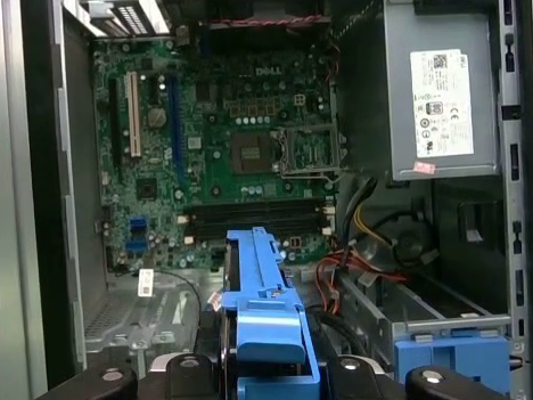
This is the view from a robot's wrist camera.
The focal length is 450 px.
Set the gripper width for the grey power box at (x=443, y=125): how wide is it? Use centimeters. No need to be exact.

Around 8 cm

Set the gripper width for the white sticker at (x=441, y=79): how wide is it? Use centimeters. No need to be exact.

Around 4 cm

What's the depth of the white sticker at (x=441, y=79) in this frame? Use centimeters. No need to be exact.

Around 33 cm

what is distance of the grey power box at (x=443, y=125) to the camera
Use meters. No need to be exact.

Around 0.33 m

